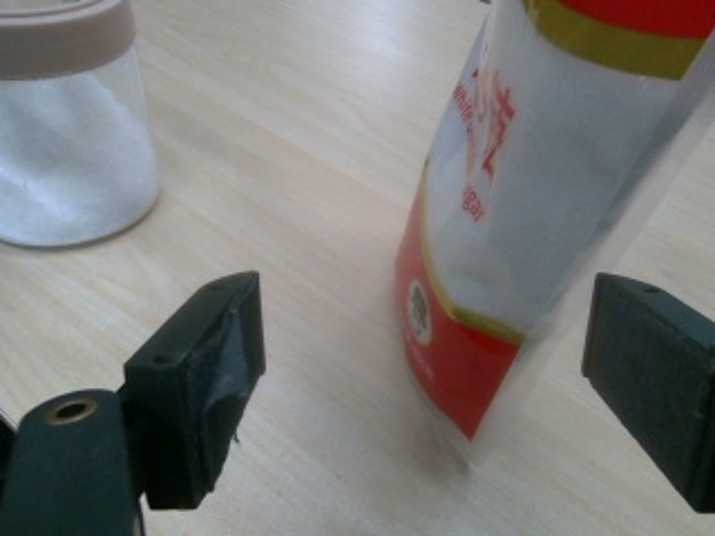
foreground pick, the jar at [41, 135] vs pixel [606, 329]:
Pixel [606, 329].
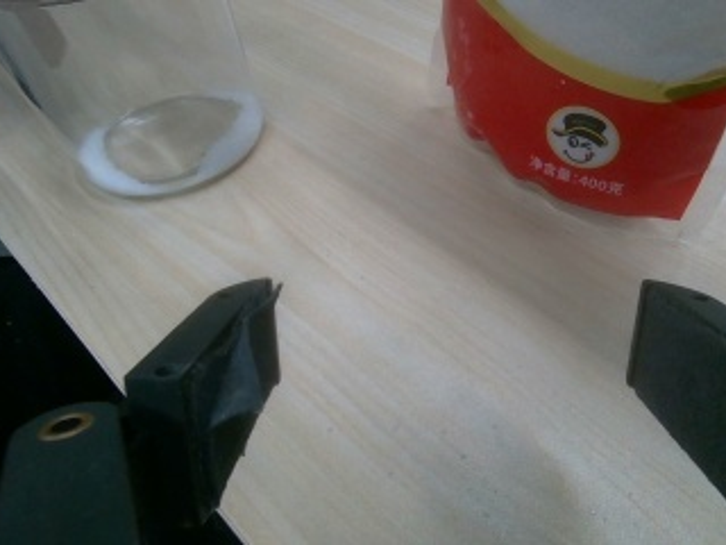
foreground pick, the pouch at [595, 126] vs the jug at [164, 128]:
The pouch.
